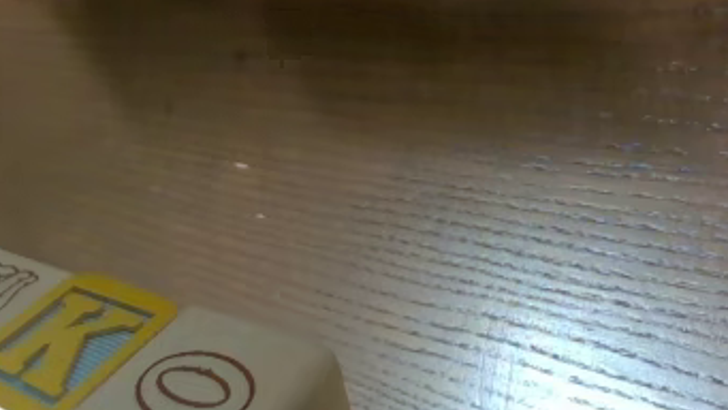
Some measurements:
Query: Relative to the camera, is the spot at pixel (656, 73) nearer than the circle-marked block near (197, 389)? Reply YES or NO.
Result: NO
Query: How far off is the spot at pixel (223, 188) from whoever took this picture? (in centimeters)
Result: 23.2 cm
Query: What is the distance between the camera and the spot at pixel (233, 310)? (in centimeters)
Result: 23.8 cm
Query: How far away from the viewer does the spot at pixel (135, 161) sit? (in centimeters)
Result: 25.3 cm
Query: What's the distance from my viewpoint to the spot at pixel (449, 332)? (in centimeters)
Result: 19.5 cm
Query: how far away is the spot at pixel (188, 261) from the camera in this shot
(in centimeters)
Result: 24.6 cm
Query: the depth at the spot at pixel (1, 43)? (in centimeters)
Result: 28.5 cm
